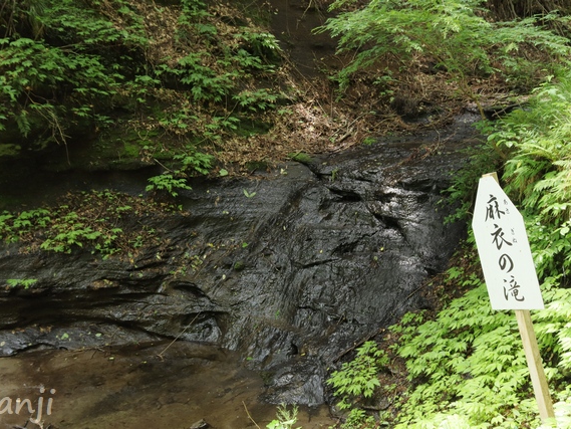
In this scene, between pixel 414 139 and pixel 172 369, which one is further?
pixel 414 139

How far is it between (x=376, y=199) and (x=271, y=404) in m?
3.52

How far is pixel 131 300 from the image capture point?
6884mm

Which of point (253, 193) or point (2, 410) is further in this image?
point (253, 193)

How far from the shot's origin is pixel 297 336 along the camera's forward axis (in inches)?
242

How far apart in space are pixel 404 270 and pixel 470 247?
891 mm

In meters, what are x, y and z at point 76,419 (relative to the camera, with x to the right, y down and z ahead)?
(-2.33, 2.28, 4.99)

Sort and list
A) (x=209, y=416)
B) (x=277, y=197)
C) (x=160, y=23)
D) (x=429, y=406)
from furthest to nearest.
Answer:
1. (x=160, y=23)
2. (x=277, y=197)
3. (x=209, y=416)
4. (x=429, y=406)

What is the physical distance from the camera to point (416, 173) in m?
7.23

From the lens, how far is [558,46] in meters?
4.79

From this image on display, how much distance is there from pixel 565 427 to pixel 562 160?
2.38 meters

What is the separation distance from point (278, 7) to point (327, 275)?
8752mm

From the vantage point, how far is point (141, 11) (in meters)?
9.87

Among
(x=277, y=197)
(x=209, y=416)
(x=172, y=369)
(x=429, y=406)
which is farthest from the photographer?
(x=277, y=197)

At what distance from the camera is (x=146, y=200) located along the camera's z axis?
7.80m

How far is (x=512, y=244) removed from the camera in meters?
2.63

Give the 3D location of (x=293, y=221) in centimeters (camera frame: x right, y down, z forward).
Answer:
(13, 12, 740)

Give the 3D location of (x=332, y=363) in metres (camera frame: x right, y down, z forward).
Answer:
(0.57, 1.80, 5.47)

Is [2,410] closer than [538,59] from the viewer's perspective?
Yes

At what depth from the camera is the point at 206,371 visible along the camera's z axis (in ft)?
19.5

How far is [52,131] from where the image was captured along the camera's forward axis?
24.1ft

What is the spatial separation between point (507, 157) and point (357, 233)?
2.38m

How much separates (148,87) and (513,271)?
7900mm
